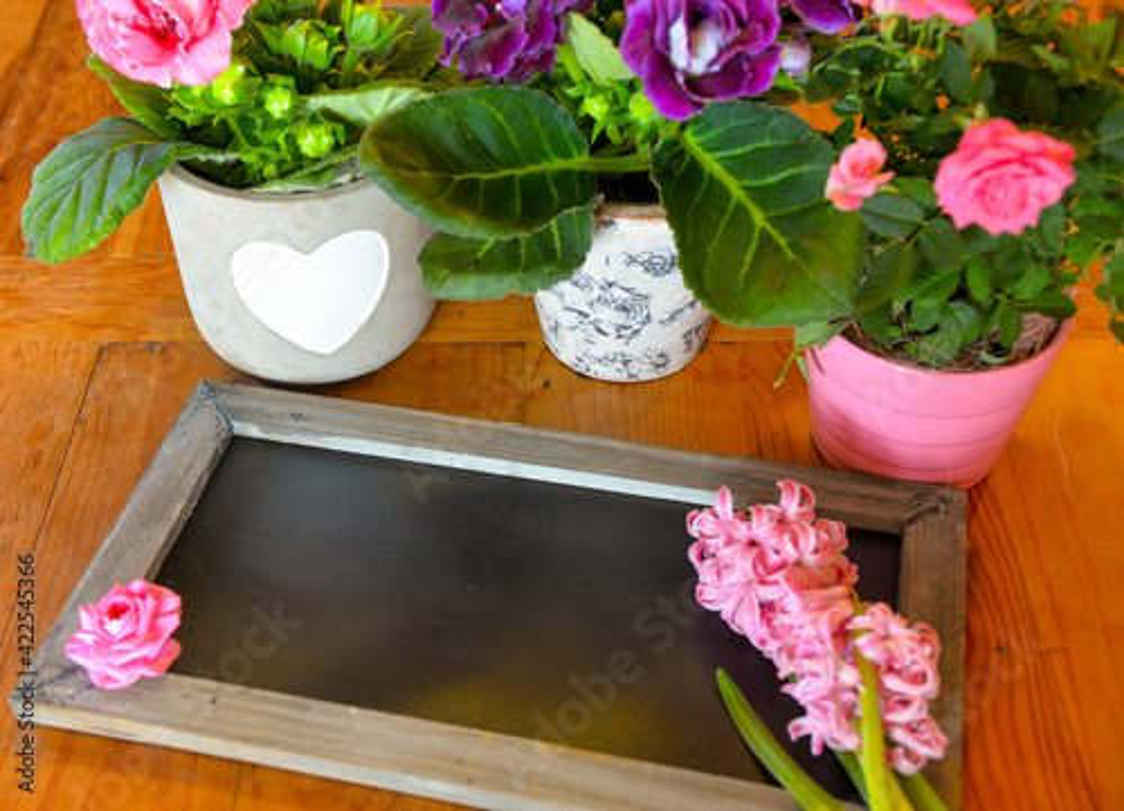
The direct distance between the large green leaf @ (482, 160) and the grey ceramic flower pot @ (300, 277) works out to 115 mm.
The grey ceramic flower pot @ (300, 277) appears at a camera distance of 712 mm.
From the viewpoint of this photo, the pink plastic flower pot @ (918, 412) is 676 mm away.
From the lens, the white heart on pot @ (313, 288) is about 717 mm away.
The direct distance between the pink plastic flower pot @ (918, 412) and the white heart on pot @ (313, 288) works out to 283 mm.
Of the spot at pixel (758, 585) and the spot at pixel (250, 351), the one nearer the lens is the spot at pixel (758, 585).
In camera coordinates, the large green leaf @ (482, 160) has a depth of 652 mm.
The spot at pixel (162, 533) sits 687 mm from the camera.
